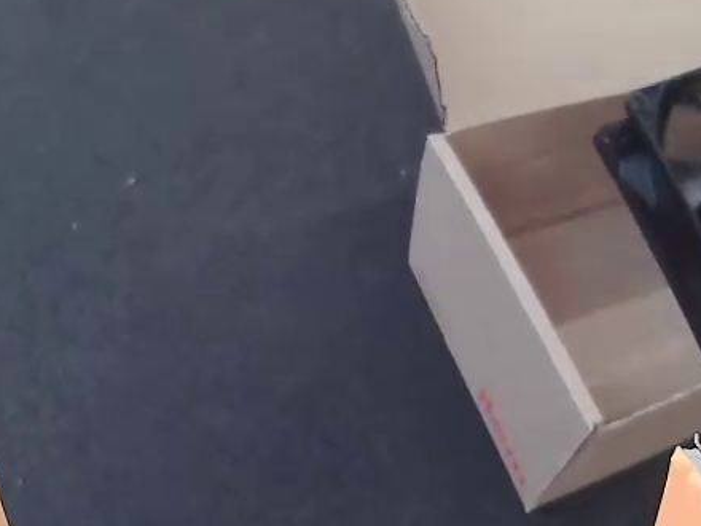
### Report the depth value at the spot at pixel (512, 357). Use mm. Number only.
306

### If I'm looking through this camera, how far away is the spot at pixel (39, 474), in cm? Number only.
33.3

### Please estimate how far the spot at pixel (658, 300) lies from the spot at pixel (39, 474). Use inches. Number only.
11.3

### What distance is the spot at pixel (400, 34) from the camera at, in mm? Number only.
480

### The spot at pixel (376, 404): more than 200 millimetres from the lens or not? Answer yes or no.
Yes.

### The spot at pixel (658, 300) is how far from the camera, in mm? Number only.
392

